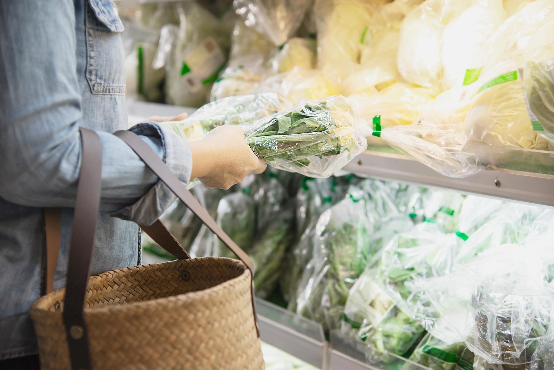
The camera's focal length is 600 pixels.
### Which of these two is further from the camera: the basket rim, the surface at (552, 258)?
surface at (552, 258)

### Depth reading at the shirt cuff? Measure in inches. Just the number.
31.3

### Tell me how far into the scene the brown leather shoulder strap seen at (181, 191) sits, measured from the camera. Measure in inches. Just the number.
30.6

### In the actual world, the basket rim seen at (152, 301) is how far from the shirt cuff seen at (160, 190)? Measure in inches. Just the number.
5.9

